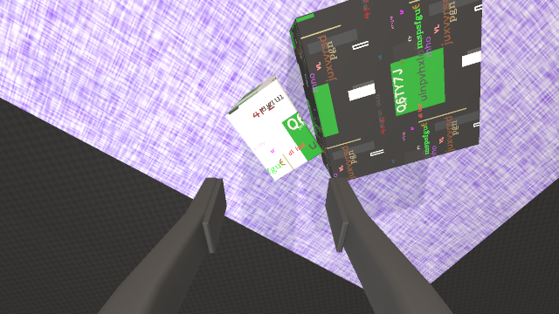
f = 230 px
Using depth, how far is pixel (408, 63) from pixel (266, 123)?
4.9 in
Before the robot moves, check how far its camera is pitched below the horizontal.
69°
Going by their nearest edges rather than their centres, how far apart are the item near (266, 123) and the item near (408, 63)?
0.4 in
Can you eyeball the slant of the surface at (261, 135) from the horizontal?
0°
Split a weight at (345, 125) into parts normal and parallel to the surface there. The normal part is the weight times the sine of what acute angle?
90°
